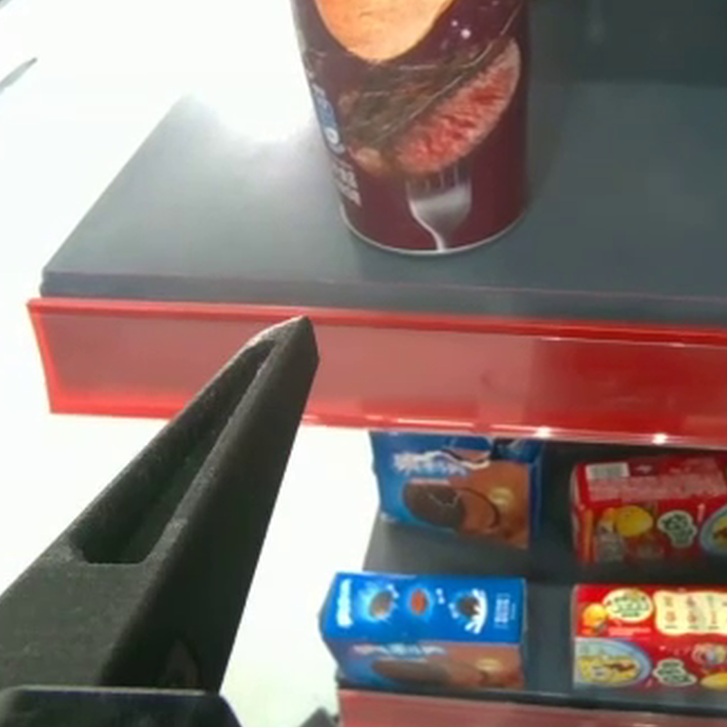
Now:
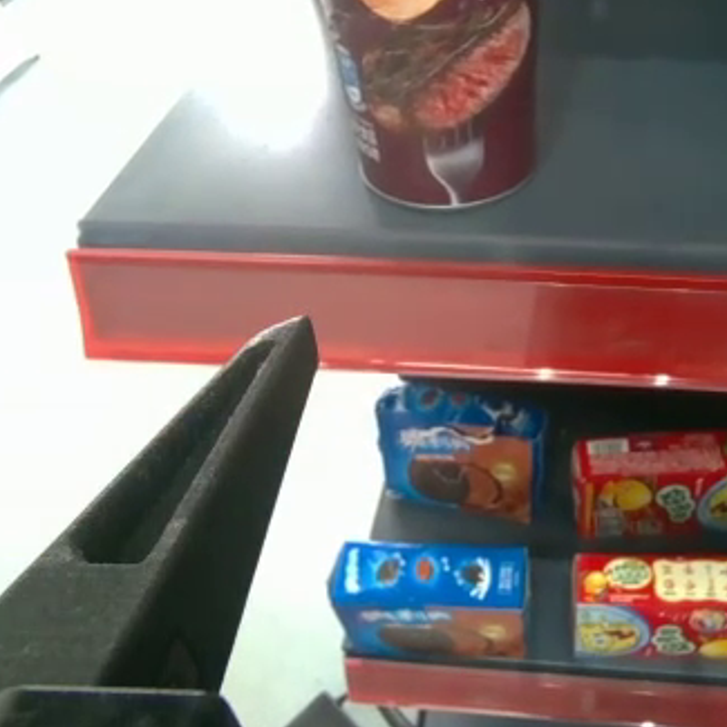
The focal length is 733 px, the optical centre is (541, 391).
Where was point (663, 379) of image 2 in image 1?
[661, 437]
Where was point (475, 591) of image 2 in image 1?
[470, 625]
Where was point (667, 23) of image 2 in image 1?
[667, 45]
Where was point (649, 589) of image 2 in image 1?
[650, 622]
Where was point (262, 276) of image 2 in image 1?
[236, 327]
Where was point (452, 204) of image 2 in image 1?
[438, 249]
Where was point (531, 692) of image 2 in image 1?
[529, 723]
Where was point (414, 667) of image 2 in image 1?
[410, 699]
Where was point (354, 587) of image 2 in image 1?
[346, 620]
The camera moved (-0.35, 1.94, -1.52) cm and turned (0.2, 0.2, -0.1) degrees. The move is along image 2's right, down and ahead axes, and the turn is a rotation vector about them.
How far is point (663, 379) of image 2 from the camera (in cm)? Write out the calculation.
In image 1: (661, 437)
Lens distortion: small
Corrected for the turn = (661, 437) rotated by (-0.2, -0.2, 0.1) degrees = (658, 440)
Shift in y = 440 − 379 = 61 px
Pixels from centre = 440 − 391 = 49 px
Depth = (focal length × move down − pixels from centre × move ahead) ÷ shift = (733 × 1.94 − 49 × (-1.52)) ÷ 61 = (1422.02 − (-74.48)) ÷ 61 = 1496.5 ÷ 61 = 24.5 cm
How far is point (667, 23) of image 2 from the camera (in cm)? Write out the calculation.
In image 1: (667, 45)
Lens distortion: small
Corrected for the turn = (667, 45) rotated by (-0.2, -0.2, 0.1) degrees = (665, 49)
Shift in y = 49 − 23 = 26 px
Pixels from centre = 49 − 391 = -342 px
Depth = (focal length × move down − pixels from centre × move ahead) ÷ shift = (733 × 1.94 − (-342) × (-1.52)) ÷ 26 = (1422.02 − 519.84) ÷ 26 = 902.18 ÷ 26 = 34.7 cm
